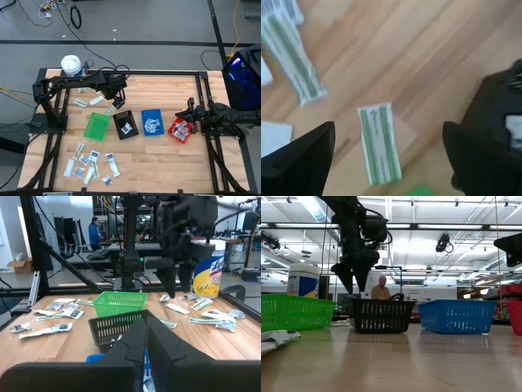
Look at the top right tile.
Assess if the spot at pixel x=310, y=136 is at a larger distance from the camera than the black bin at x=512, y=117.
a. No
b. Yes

a

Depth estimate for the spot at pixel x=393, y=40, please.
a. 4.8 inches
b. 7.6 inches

b

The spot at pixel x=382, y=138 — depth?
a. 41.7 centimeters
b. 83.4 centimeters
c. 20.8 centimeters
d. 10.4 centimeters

c

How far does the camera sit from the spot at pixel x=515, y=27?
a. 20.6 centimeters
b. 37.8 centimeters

a

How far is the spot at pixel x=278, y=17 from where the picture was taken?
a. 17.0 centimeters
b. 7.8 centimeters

a

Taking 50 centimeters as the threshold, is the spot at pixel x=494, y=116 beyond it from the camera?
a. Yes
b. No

b

